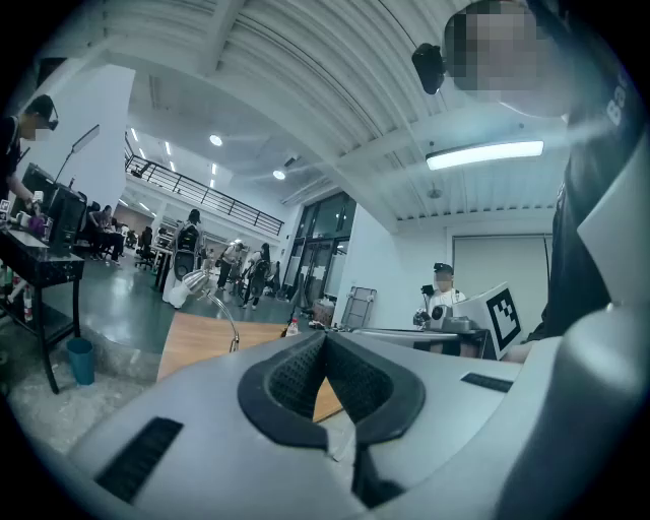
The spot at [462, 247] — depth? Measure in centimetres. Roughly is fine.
About 231 cm.
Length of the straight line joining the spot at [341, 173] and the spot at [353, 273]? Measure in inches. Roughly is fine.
Straight line: 94 in.
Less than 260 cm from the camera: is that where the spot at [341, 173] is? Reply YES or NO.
YES.
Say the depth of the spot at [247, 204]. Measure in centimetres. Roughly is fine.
The camera is 626 cm from the spot at [247, 204].
